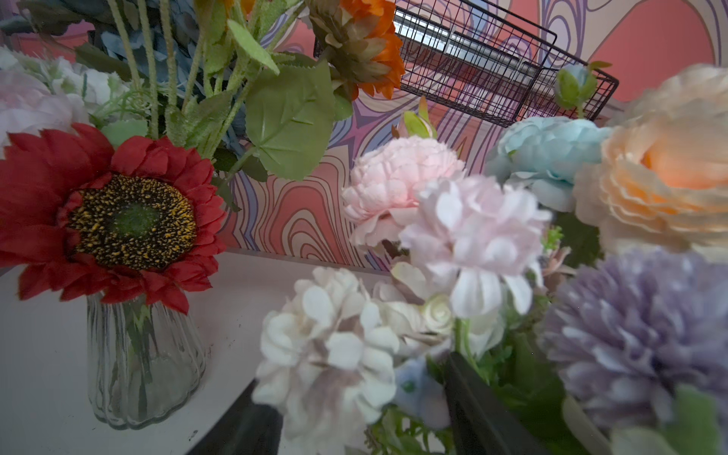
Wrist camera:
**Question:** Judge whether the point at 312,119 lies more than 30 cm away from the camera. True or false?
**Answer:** False

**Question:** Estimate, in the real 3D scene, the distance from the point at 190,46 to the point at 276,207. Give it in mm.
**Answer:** About 379 mm

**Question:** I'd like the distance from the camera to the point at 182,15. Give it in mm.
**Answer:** About 175 mm

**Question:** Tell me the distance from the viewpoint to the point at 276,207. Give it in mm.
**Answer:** About 546 mm

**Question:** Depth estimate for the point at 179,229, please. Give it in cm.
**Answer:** About 15.1 cm

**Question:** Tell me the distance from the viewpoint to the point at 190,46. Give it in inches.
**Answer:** About 7.2 in

